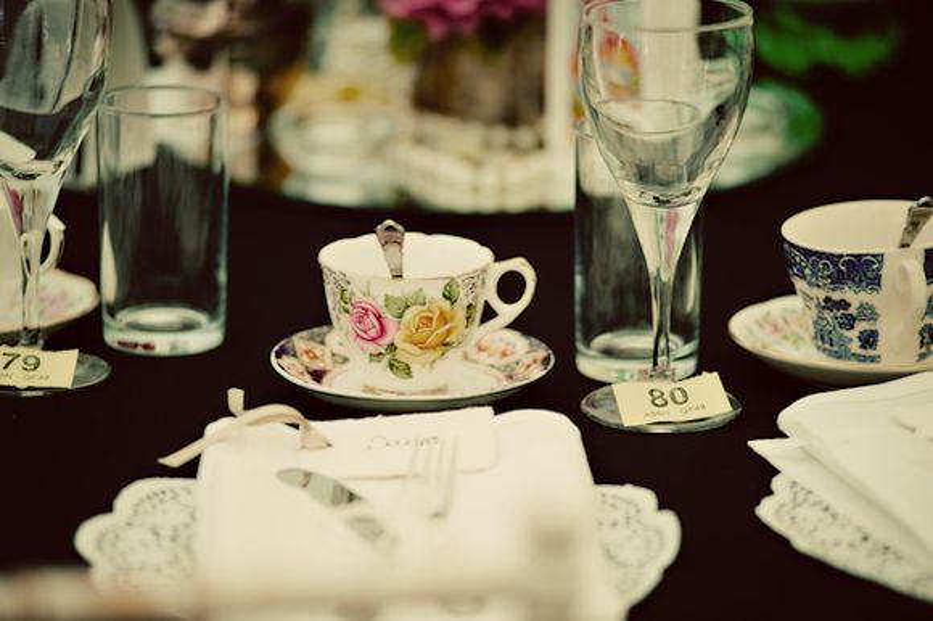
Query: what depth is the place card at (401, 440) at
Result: About 1.26m
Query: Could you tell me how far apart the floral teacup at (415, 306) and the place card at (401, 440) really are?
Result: About 0.09m
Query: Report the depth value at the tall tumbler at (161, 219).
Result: About 1.47m
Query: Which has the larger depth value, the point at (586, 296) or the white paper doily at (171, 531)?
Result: The point at (586, 296)
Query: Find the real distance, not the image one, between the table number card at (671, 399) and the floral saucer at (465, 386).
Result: About 0.10m
